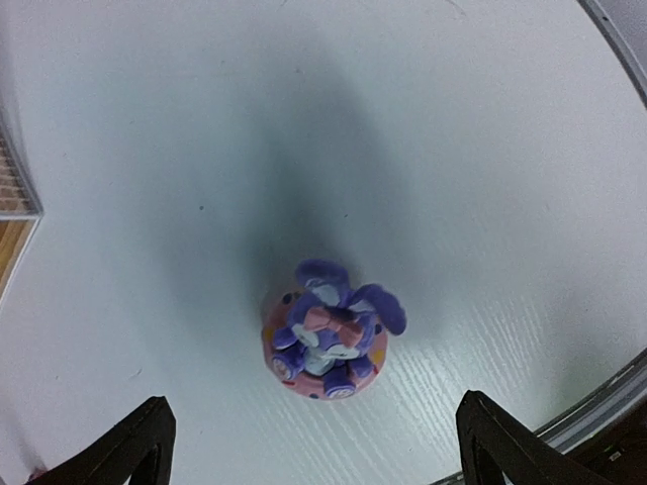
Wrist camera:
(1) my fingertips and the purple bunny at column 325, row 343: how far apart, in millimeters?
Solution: 41 mm
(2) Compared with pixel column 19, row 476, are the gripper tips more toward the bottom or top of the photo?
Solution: top
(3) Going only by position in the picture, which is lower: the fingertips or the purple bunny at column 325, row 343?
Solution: the fingertips
